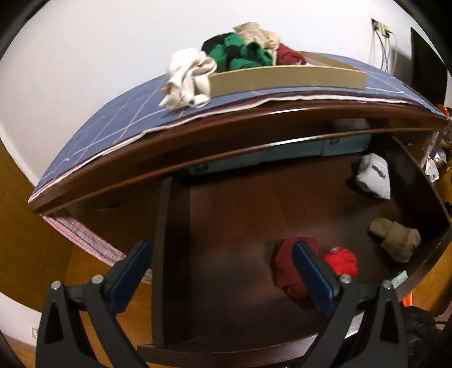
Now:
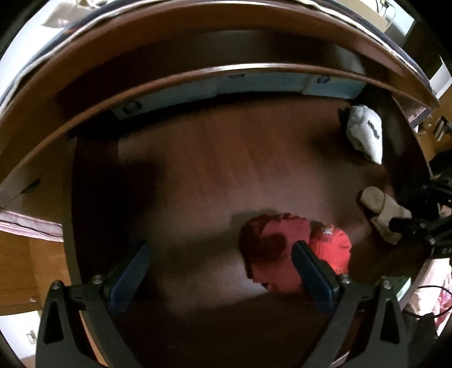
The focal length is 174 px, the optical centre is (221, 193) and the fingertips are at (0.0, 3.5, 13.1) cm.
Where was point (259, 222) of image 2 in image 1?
[281, 241]
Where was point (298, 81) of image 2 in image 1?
[316, 147]
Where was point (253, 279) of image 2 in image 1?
[277, 286]
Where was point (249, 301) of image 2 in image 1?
[271, 303]
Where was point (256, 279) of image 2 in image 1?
[278, 284]
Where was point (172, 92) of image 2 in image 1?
[229, 161]
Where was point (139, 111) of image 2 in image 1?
[206, 171]
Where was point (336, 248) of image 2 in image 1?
[342, 261]
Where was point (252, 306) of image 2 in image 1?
[272, 306]
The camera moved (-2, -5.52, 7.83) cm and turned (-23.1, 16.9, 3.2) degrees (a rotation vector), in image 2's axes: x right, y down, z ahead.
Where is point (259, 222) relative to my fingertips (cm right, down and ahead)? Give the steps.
Match in image 1: (281, 241)
Lens distortion: small
Without the rotation = (281, 241) rotated by (23.1, -16.9, -3.2) degrees = (227, 167)
Shift in y = 167 − 222 = -55 px
Pixels from centre = 167 − 193 = -26 px
Depth = (focal length × move down − pixels from centre × move ahead) ÷ shift = (174 × (-5.52) − (-26) × 7.83) ÷ (-55) = (-960.48 − (-203.58)) ÷ (-55) = -756.9 ÷ (-55) = 13.8 cm
Right of the camera = (x − centre x) × depth ÷ focal length = (259 − 221) × 13.8 ÷ 174 = 3.0 cm
Down from the camera = (y − centre y) × depth ÷ focal length = (222 − 193) × 13.8 ÷ 174 = 2.3 cm
Offset = (right, down, depth) − fingertips = (3.0, 2.3, 13.8) − (0.0, 3.5, 13.1) = (3.0, -1.2, 0.7) cm
Between the fingers? maybe
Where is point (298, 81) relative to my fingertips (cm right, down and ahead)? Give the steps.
Match in image 1: (316, 147)
Lens distortion: significant, but it mostly cancels in the depth
Without the rotation = (316, 147) rotated by (23.1, -16.9, -3.2) degrees = (264, 64)
Shift in x = 264 − 298 = -34 px
Pixels from centre = 264 − 221 = 43 px
Depth = (focal length × move right − pixels from centre × move ahead) ÷ shift = (174 × (-2) − 43 × 7.83) ÷ (-34) = (-348 − 336.69) ÷ (-34) = -684.69 ÷ (-34) = 20.1 cm
Right of the camera ≈ 11.4 cm
Down from the camera ≈ -16.7 cm
Offset = (right, down, depth) − fingertips = (11.4, -16.7, 20.1) − (0.0, 3.5, 13.1) = (11.4, -20.2, 7.0) cm
Between the fingers? no
